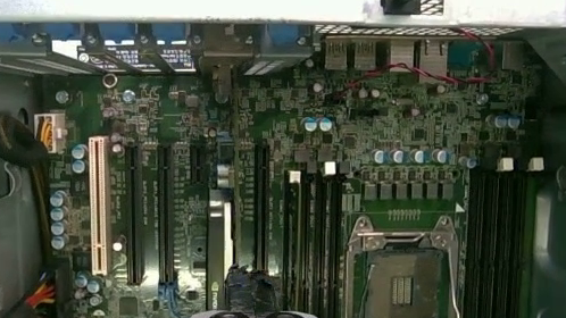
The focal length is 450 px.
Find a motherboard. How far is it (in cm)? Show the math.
Pixel: (321, 178)
Endpoints: (52, 189), (471, 193)
Span in pixels = √((471 - 52)² + (193 - 189)²) = 419 px
Actual span ≈ 27.5 cm
Distance = focal length × actual span / span in pixels = 450 × 27.5 / 419 = 29.5 cm
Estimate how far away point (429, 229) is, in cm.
29.7
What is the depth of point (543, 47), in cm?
23.5
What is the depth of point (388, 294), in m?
0.30
